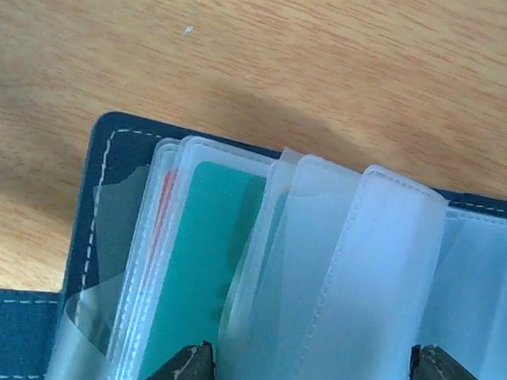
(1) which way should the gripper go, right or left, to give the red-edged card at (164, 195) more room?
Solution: right
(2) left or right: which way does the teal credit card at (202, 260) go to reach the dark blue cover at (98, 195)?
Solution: left
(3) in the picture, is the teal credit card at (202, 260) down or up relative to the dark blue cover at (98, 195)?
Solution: down
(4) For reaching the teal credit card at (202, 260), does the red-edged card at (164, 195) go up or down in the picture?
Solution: down
